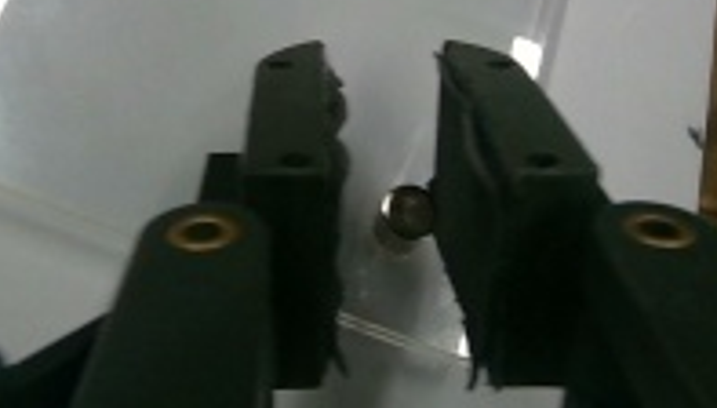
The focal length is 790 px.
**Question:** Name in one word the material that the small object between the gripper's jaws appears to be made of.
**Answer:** Metal

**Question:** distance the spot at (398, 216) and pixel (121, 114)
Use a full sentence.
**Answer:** The 3D distance between the spot at (398, 216) and pixel (121, 114) comes to 1.7 in.

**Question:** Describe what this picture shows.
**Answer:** Two dark gripper jaws with worn inner pads are open around a small, shiny, metallic-looking cylindrical object on a pale surface with clear, glossy edges.

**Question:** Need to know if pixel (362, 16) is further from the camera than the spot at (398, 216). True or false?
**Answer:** True.

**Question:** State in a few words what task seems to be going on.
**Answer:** Picking up a small object

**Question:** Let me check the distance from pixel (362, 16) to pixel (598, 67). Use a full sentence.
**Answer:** A straight line from pixel (362, 16) to pixel (598, 67) would be 1.7 in long.

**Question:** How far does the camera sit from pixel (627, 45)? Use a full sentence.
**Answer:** In this image, the depth of pixel (627, 45) is roughly 5.5 in.

